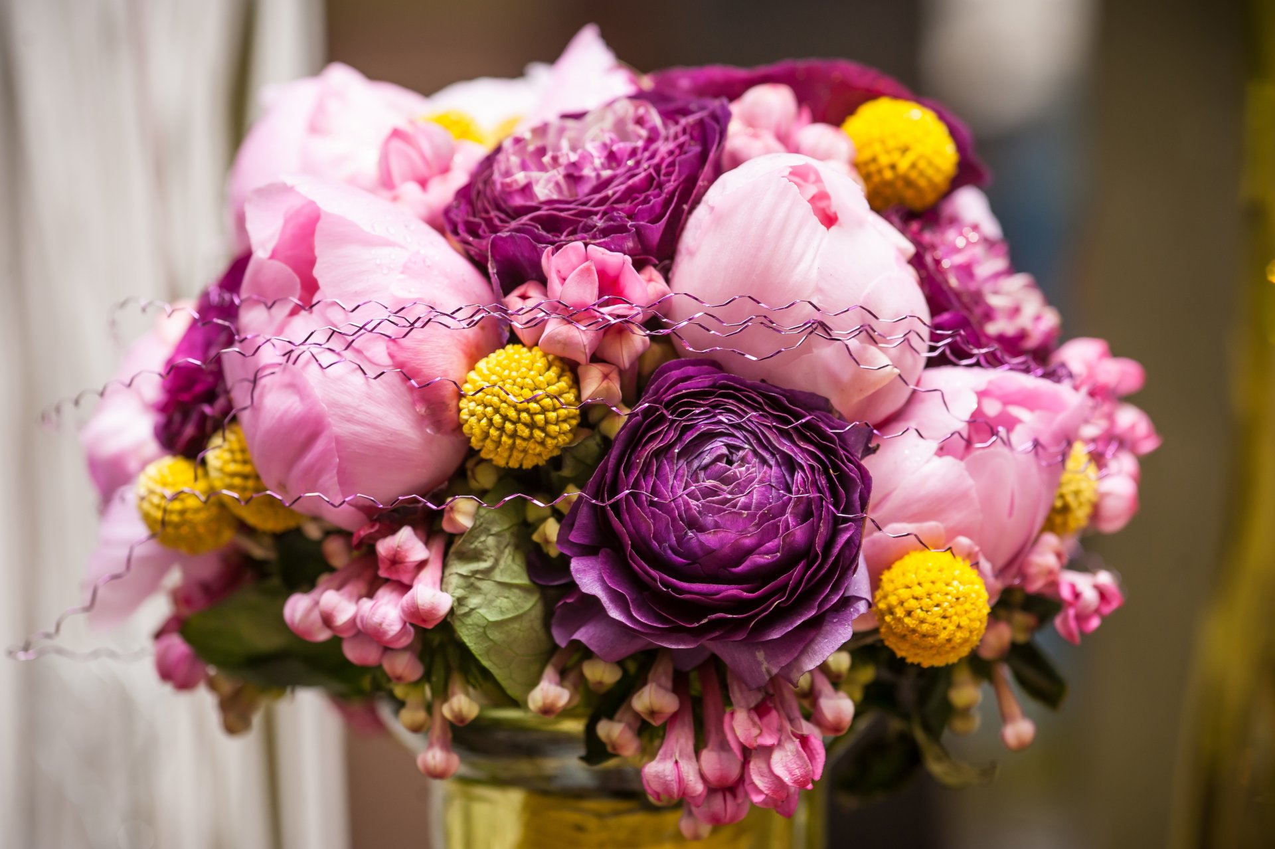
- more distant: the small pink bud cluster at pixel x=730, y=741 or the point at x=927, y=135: point at x=927, y=135
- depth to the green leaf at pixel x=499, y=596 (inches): 14
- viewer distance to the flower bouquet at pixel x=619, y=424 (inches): 14
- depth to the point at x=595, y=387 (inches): 14
